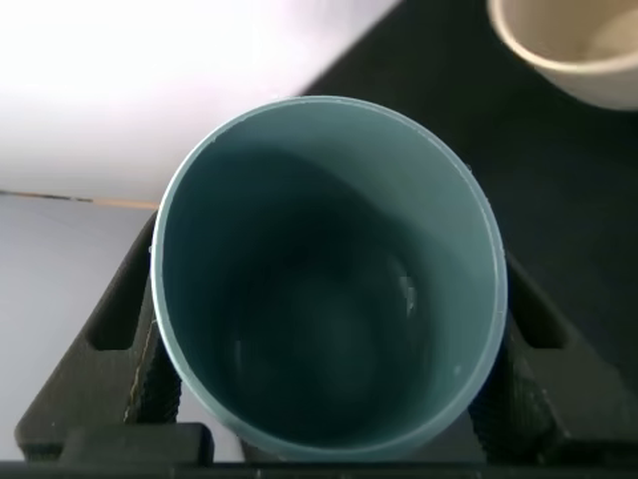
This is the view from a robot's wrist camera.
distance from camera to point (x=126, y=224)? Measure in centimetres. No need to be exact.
46 centimetres

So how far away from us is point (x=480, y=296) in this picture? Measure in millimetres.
87 millimetres

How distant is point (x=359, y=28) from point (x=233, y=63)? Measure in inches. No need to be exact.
4 inches

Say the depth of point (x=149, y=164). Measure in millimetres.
429 millimetres

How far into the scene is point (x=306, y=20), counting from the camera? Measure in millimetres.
326 millimetres

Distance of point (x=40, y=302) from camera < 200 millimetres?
nope

